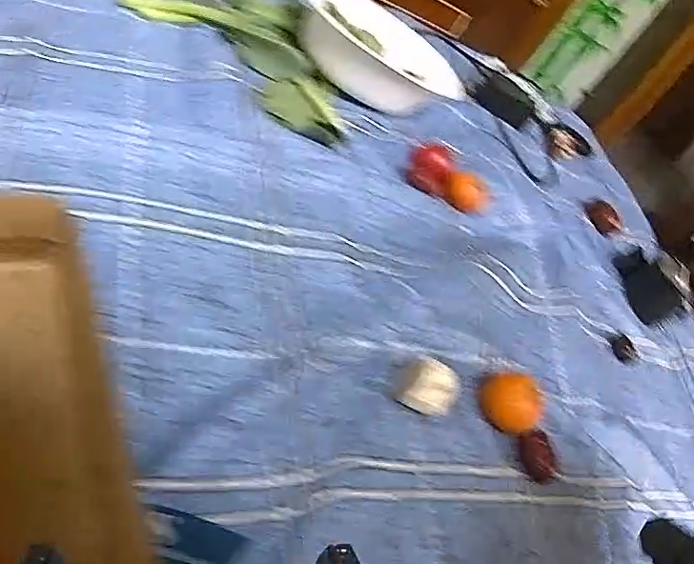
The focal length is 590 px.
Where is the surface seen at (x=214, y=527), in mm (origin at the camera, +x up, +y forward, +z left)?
(-95, 209, 50)

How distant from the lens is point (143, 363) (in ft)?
0.780

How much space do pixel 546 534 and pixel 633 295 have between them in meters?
0.321

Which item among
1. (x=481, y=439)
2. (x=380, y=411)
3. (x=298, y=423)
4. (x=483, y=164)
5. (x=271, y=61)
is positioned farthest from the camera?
(x=483, y=164)

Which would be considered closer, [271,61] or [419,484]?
[419,484]

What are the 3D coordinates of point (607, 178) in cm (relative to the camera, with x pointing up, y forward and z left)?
(14.7, 71.1, -34.6)

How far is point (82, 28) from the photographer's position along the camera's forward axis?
372mm

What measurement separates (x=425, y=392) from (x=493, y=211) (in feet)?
0.755

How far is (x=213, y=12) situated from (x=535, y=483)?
0.406 meters

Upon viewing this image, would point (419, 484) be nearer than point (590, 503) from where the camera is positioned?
Yes

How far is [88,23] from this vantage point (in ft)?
1.239

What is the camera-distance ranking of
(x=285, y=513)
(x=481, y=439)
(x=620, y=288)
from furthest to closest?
(x=620, y=288), (x=481, y=439), (x=285, y=513)

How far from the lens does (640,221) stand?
67.7cm

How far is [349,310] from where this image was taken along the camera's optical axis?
0.319m

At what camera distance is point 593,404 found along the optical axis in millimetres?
396

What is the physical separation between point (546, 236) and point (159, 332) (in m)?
0.333

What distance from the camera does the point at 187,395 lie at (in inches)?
9.41

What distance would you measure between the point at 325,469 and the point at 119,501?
104 mm

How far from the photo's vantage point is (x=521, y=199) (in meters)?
0.478

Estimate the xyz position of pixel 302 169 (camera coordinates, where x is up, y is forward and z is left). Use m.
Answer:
(0.072, 0.369, 0.026)

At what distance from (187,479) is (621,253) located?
0.514 meters

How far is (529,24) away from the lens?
3.257ft

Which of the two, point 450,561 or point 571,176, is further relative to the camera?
point 571,176
